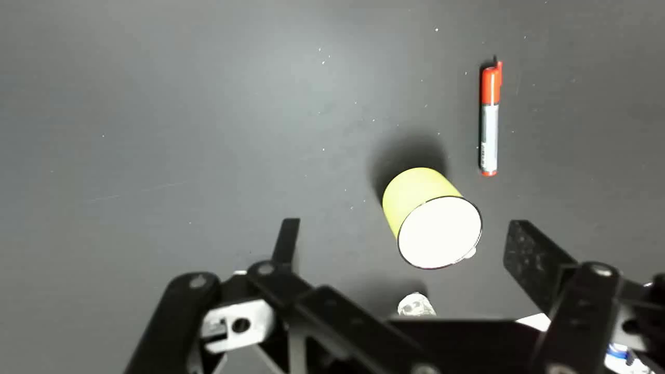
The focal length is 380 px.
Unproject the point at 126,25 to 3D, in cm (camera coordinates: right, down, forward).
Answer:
(-18.9, -14.9, 34.7)

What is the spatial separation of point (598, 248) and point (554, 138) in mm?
230

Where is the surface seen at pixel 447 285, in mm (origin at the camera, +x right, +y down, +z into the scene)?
(170, 145, 574)

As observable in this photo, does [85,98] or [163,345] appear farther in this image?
[85,98]

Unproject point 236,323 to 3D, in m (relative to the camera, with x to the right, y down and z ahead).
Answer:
(-0.029, 0.040, 0.112)

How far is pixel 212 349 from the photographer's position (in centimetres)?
11.0

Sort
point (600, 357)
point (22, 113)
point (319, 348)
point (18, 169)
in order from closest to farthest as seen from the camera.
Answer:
point (600, 357)
point (319, 348)
point (22, 113)
point (18, 169)

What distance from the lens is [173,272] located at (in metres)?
0.485

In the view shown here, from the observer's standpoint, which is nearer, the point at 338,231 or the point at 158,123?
the point at 158,123

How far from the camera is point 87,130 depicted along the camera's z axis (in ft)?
1.263

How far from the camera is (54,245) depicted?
0.440m

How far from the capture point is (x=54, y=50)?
0.347 m

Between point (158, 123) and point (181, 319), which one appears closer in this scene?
point (181, 319)

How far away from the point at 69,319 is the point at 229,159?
31.1 centimetres

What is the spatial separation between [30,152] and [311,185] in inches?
11.47

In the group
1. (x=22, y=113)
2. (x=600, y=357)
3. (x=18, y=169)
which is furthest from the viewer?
(x=18, y=169)

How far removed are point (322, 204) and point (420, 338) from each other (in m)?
0.384

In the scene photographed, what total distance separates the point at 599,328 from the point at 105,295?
1.776 ft

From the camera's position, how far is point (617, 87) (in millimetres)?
457

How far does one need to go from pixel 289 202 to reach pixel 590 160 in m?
0.399

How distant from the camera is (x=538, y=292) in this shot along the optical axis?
0.442ft

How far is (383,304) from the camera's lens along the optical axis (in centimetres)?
57.1

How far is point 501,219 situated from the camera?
53.0cm
